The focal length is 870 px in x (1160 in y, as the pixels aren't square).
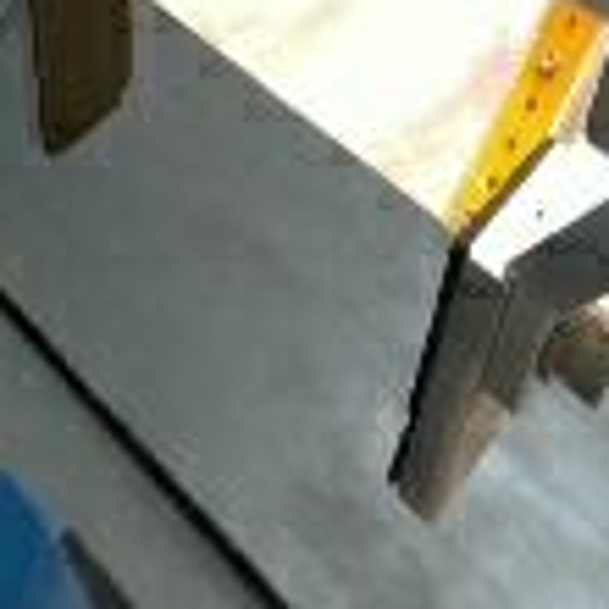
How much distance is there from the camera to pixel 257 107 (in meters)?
0.543

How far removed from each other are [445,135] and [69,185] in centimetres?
24.3

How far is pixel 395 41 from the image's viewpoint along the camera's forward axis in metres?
0.594

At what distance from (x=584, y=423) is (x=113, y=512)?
0.749 ft

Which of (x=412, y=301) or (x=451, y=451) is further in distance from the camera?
(x=412, y=301)

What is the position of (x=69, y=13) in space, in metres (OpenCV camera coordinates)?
(-0.040, -0.037, 0.147)

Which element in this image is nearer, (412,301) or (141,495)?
(141,495)

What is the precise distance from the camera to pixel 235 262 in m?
0.476

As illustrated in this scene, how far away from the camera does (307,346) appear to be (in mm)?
449

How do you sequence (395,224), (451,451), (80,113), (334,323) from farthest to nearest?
(395,224) > (334,323) > (80,113) > (451,451)

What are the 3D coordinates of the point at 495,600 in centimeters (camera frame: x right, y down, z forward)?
(8.2, 9.7, 38.2)

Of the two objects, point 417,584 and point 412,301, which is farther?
point 412,301

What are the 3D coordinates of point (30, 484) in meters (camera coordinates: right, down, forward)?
(-0.109, 0.053, 0.333)

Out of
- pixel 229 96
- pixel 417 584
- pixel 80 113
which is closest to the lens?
pixel 80 113

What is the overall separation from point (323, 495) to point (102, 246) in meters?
0.169

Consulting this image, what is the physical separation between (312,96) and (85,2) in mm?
463

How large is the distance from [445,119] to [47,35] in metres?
0.466

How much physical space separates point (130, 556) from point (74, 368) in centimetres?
12.0

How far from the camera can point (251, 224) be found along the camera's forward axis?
1.613 ft

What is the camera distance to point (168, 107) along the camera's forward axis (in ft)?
1.770

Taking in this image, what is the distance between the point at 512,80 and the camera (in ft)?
1.776

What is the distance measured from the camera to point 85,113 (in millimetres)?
158

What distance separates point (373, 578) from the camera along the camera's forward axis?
38.4cm
